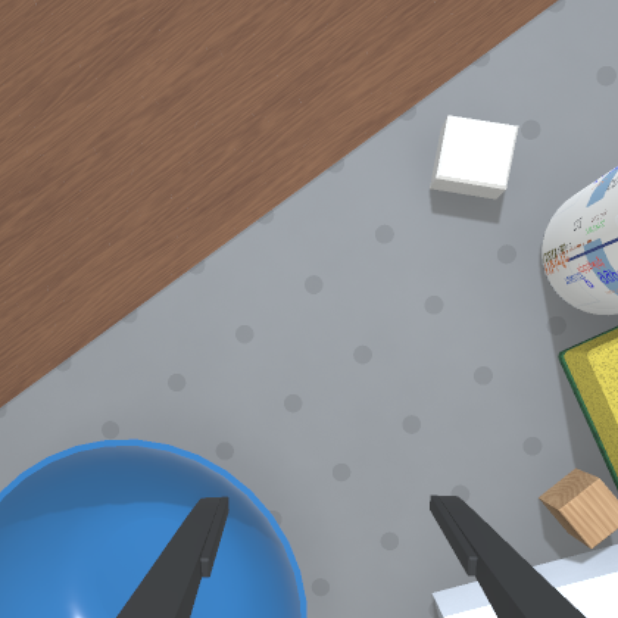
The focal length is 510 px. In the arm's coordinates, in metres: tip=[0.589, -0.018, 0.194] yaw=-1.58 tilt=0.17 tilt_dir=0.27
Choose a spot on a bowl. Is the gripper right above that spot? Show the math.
Bowl: pixel (90, 564)
Where the gripper would land: (325, 445)
Offset right in the image ≈ -0.130 m
Offset up in the image ≈ -0.065 m
Image right, in the arm's axes = (cos(yaw), sin(yaw)) = (cos(-1.58), sin(-1.58)) = (-0.009, -1.000)
Image up, in the arm's axes = (-sin(yaw), cos(yaw)) = (1.000, -0.009)
Move = offset right × image right + offset up × image up = -0.130 × (-0.009, -1.000) + (-0.065) × (1.000, -0.009) = (-0.064, 0.131) m
New position = tip + move = (0.589, -0.018) + (-0.064, 0.131) = (0.525, 0.113) m
Length of the move = √((-0.064)² + 0.131²) = 0.146 m
Lined up (within 0.02 m)? 0.146 ≥ 0.02, so no
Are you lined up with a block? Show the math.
Block: pixel (584, 508)
Where the gripper would land: (325, 445)
Offset right in the image ≈ 0.125 m
Offset up in the image ≈ -0.026 m
Image right, in the arm's axes = (cos(yaw), sin(yaw)) = (cos(-1.58), sin(-1.58)) = (-0.009, -1.000)
Image up, in the arm's axes = (-sin(yaw), cos(yaw)) = (1.000, -0.009)
Move = offset right × image right + offset up × image up = 0.125 × (-0.009, -1.000) + (-0.026) × (1.000, -0.009) = (-0.027, -0.125) m
New position = tip + move = (0.589, -0.018) + (-0.027, -0.125) = (0.562, -0.143) m
Length of the move = √((-0.027)² + (-0.125)²) = 0.128 m
Lined up (within 0.02 m)? 0.128 ≥ 0.02, so no
